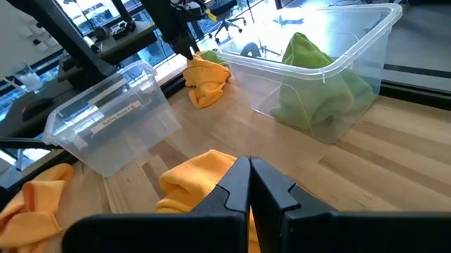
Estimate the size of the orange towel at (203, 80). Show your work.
Actual size: about 11.9 cm
Edge pixels: (193, 102), (212, 62)
Size in pixels = sqrt((212 - 193)^2 + (102 - 62)^2) = 44 px
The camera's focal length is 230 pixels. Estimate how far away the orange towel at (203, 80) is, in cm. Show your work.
Depth = focal length * actual size / size in pixels = 230 * 11.9 / 44 = 62.2 cm
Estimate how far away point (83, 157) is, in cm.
46.9
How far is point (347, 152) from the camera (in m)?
0.347
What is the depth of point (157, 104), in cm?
51.0
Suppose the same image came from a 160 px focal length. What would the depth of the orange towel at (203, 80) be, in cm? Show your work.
Depth = focal length * actual size / size in pixels = 160 * 11.9 / 44 = 43.3 cm
